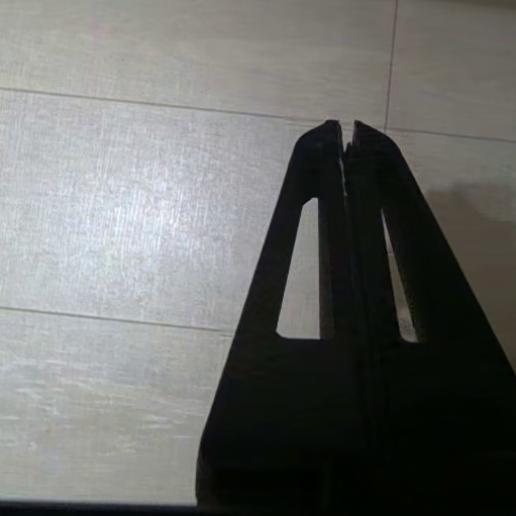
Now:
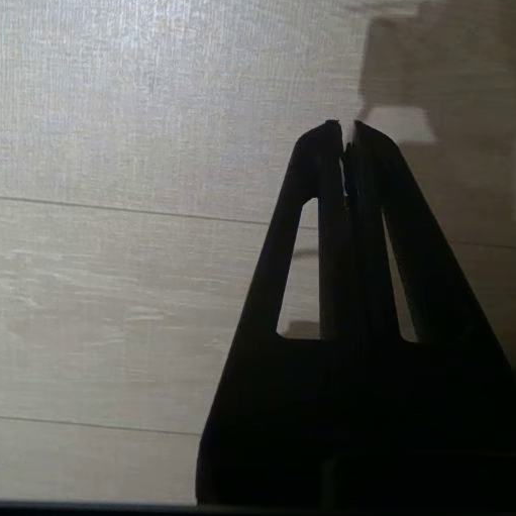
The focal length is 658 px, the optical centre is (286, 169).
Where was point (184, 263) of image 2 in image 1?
[194, 371]
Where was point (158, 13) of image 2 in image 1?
[184, 161]
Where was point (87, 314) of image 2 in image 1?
[104, 423]
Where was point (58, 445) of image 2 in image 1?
out of view
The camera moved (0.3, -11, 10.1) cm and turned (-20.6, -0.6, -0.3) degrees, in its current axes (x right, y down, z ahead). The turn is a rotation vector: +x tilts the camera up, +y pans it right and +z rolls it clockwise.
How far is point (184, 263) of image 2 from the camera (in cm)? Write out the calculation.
In image 1: (194, 371)
Lens distortion: small
Without the rotation = (194, 371) rotated by (20.6, 0.6, 0.3) degrees = (204, 128)
Parallax in y = 128 - 263 = -135 px
Pixels from centre = 128 - 169 = -41 px
Depth = (focal length × move down - pixels from centre × move ahead) / parallax = (658 × (-11) - (-41) × 10.1) / (-135) = (-7238 - (-414.1)) / (-135) = -6823.9 / (-135) = 50.5 cm
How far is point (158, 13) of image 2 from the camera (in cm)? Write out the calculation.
In image 1: (184, 161)
Lens distortion: small
Without the rotation = (184, 161) rotated by (20.6, 0.6, 0.3) degrees = (185, -88)
Parallax in y = -88 - 13 = -101 px
Pixels from centre = -88 - 169 = -257 px
Depth = (focal length × move down - pixels from centre × move ahead) / parallax = (658 × (-11) - (-257) × 10.1) / (-101) = (-7238 - (-2595.7)) / (-101) = -4642.3 / (-101) = 46.0 cm
